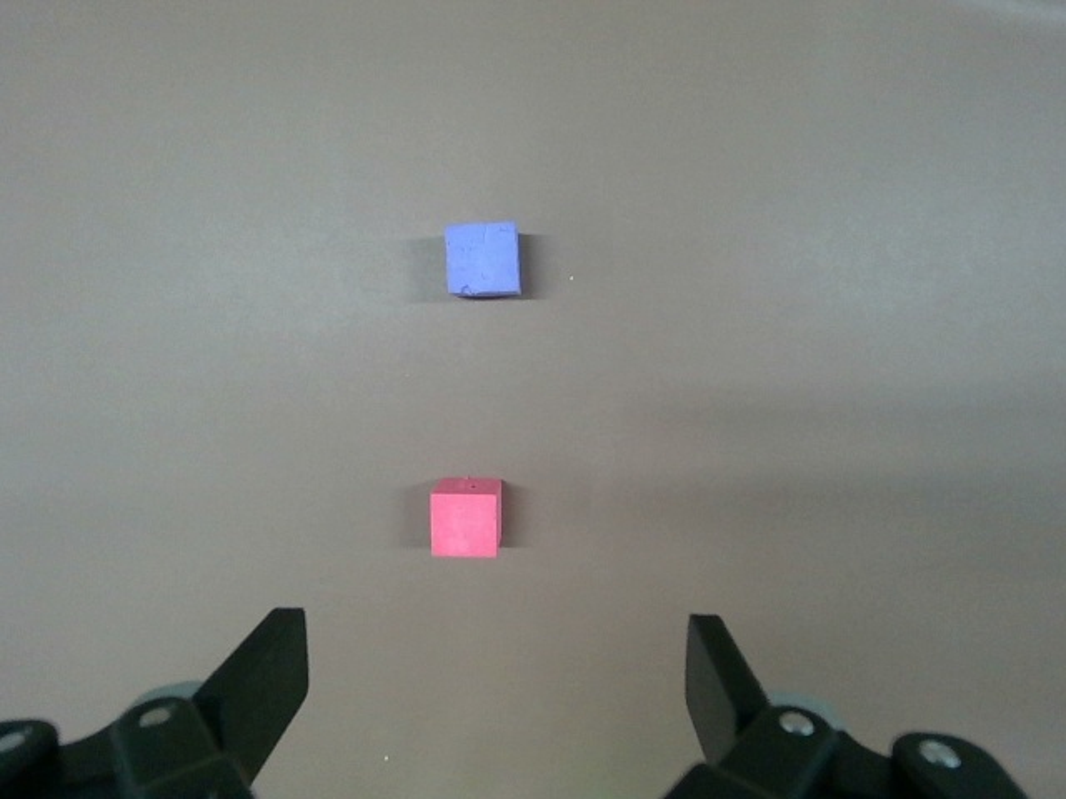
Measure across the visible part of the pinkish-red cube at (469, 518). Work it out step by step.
True size ≈ 6.5 cm
Edges: (430, 518), (502, 518)
Size in pixels = 502 − 430 = 72 px
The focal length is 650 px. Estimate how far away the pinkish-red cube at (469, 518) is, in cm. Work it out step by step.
Distance from the camera = focal length × true size ÷ size in pixels = 650 × 6.5 ÷ 72 = 58.7 cm
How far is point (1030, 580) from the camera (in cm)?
64.2
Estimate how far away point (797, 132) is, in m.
0.60
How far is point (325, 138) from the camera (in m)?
0.60
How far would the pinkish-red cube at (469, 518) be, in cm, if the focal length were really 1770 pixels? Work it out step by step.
Distance from the camera = focal length × true size ÷ size in pixels = 1770 × 6.5 ÷ 72 = 159.8 cm
